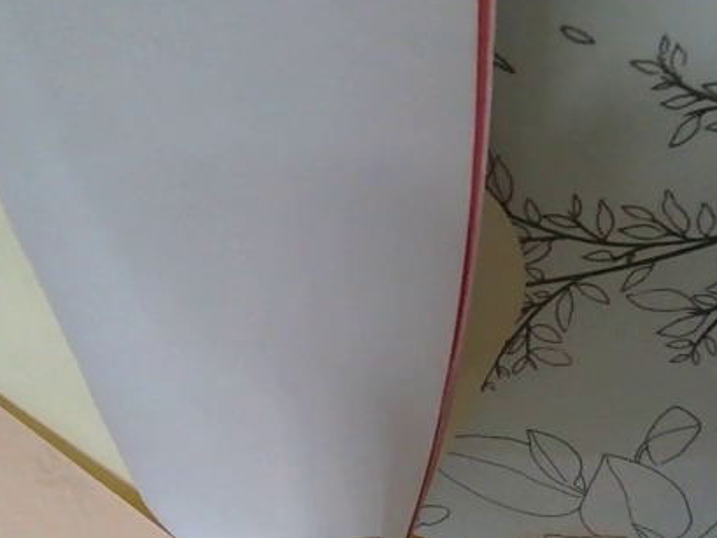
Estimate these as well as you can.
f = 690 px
What's the distance from my viewpoint to pixel (384,188) (centimeters)? Round it. Just the number. -> 9
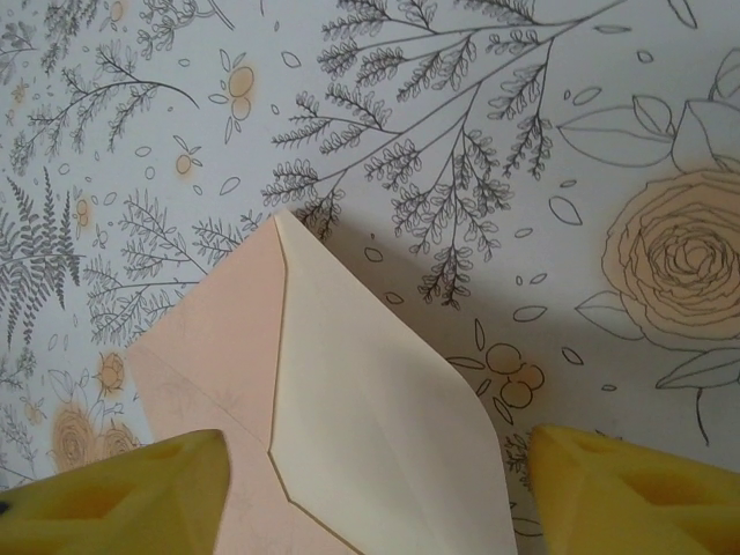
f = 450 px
What's the distance from my viewpoint to pixel (362,75) (centimeters)? Round it. Just the number. -> 14
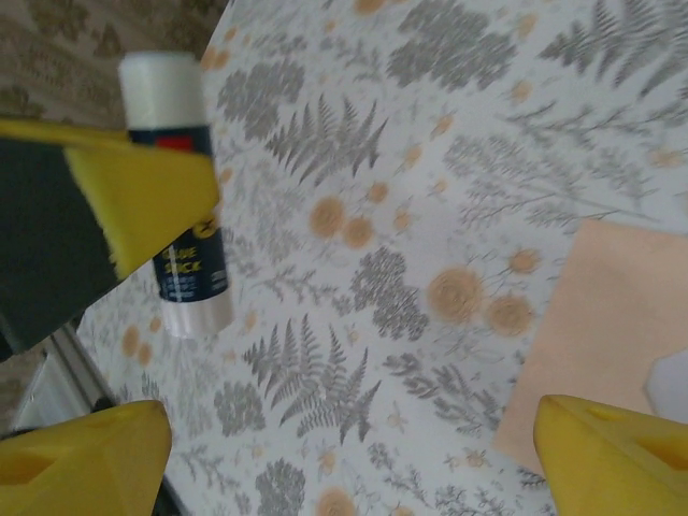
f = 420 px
What's the distance from my viewpoint to pixel (258,86) (centimeters)? Round it. Just the number. -> 51
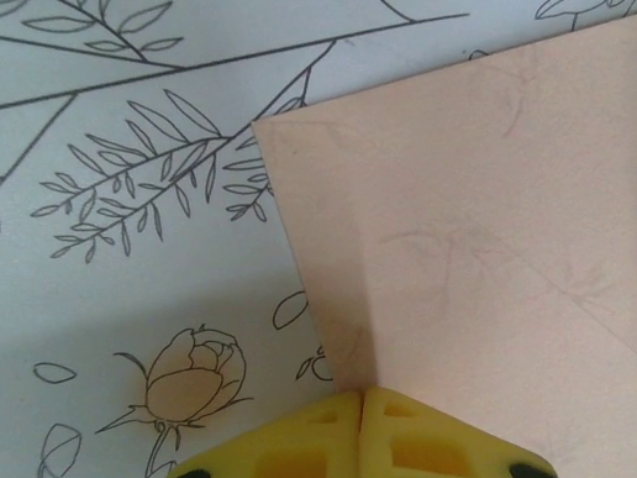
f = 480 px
What's the distance from my viewpoint to pixel (525,392) (centimeters)? Round it. Just the number. -> 10
